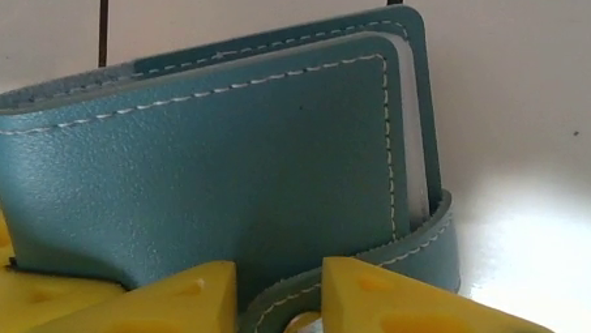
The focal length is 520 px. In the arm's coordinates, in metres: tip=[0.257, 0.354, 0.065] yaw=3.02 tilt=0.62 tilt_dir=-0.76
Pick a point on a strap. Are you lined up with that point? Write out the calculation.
Strap: at (302, 332)
Spot straight below the gripper: (279, 286)
Offset right in the image ≈ 0.006 m
Offset up in the image ≈ -0.006 m
Image right, in the arm's axes = (cos(yaw), sin(yaw)) = (cos(3.02), sin(3.02)) = (-0.993, 0.121)
Image up, in the arm's axes = (-sin(yaw), cos(yaw)) = (-0.121, -0.993)
Move = offset right × image right + offset up × image up = 0.006 × (-0.993, 0.121) + (-0.006) × (-0.121, -0.993) = (-0.005, 0.007) m
Target = tip + move = (0.257, 0.354) + (-0.005, 0.007) = (0.252, 0.361) m
Distance to move = √((-0.005)² + 0.007²) = 0.009 m
Lined up (within 0.02 m)? 0.009 < 0.02, so yes
